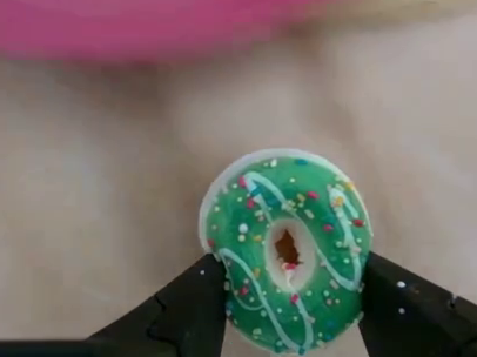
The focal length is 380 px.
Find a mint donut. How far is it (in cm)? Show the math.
Position in the image: (283, 219)
Edges: (256, 152), (325, 342)
Apparent size = sqrt((325 - 256)**2 + (342 - 152)**2) = 202 px
Physical size ~ 4.9 cm
Distance from the camera = focal length * physical size / apparent size = 380 * 4.9 / 202 = 9.2 cm
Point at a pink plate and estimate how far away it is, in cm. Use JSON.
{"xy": [219, 19], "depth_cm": 10.2}
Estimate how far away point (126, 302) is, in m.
0.10
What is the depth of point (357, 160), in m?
0.11
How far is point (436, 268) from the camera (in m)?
0.12
